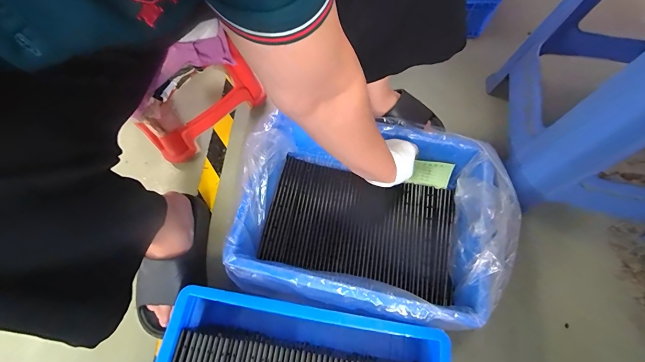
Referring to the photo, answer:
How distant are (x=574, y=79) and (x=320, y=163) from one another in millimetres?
577

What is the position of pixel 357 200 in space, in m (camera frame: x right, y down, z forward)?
(0.073, 0.039, 0.620)

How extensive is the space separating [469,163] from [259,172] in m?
0.381

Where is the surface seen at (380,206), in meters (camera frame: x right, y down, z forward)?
(0.118, 0.052, 0.612)

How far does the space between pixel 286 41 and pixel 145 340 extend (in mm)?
583

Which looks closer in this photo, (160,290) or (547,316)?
(160,290)

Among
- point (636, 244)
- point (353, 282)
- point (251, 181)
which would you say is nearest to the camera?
point (353, 282)

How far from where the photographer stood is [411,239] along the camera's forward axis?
578 millimetres

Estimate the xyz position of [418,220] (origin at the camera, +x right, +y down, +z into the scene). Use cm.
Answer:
(18.8, 7.7, 59.0)

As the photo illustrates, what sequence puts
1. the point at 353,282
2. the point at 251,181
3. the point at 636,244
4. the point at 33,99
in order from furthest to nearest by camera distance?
the point at 636,244
the point at 251,181
the point at 353,282
the point at 33,99

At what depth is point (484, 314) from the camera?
43.2 cm

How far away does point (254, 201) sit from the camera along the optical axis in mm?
517

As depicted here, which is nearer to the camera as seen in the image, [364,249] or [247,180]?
[247,180]

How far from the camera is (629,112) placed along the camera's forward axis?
405 millimetres

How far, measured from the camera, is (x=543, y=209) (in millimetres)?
594

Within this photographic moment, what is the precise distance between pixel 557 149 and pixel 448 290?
0.291 m

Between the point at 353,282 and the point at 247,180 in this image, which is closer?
the point at 353,282

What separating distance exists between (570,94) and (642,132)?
326 mm

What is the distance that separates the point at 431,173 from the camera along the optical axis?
599 millimetres

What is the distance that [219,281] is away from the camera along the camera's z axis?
0.564 metres

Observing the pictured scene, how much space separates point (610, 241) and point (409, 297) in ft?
1.445

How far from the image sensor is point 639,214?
49.6 cm

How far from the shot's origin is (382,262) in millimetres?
565
